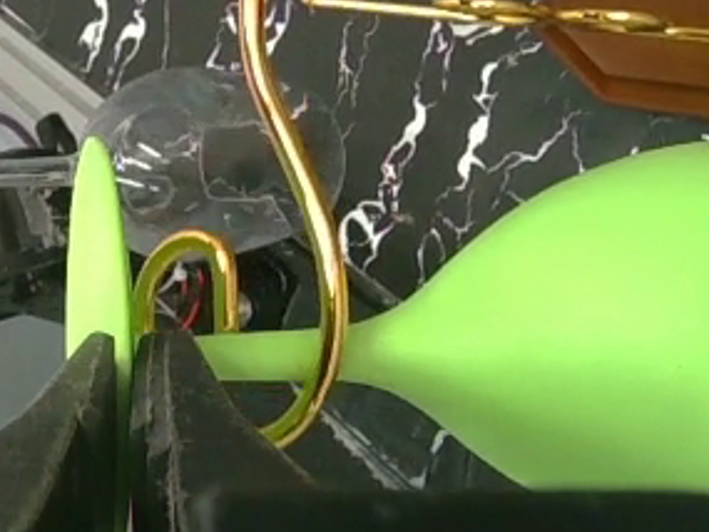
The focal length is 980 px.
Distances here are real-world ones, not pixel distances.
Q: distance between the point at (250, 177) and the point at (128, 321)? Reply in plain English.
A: That's roughly 210 millimeters.
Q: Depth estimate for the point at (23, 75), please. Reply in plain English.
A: Looks like 680 millimeters.
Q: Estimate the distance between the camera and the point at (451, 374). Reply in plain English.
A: It's 173 millimeters away.
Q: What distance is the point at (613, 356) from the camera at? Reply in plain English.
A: Looks like 168 millimeters.
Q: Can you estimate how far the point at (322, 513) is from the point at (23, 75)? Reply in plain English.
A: Estimated: 700 millimeters.
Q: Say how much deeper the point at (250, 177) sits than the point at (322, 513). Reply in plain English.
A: That's about 309 millimeters.
